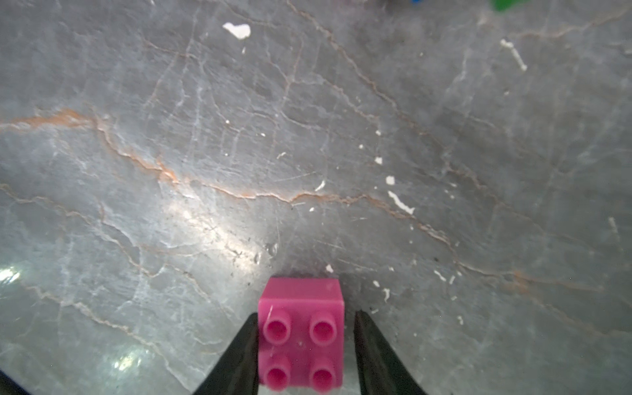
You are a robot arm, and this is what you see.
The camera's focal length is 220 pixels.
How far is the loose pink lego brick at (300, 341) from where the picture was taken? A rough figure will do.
Looks like 8 cm.
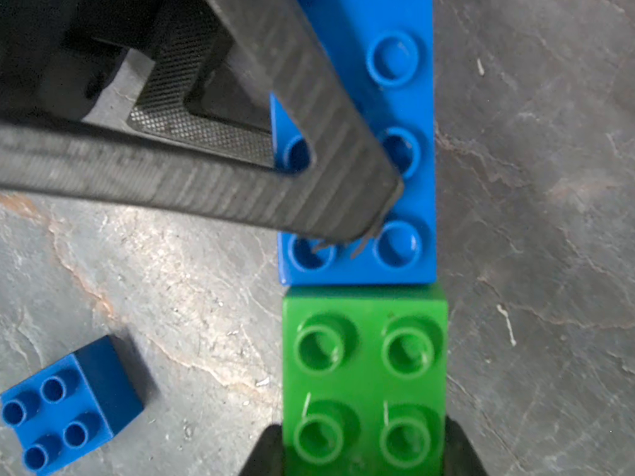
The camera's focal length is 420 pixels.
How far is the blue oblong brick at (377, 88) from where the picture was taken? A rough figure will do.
Looks like 8 cm.
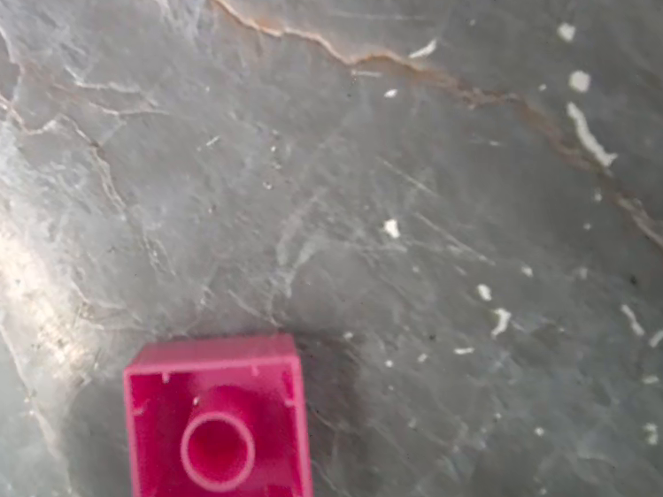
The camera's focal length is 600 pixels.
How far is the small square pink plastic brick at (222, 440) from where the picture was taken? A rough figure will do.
Looks like 11 cm.
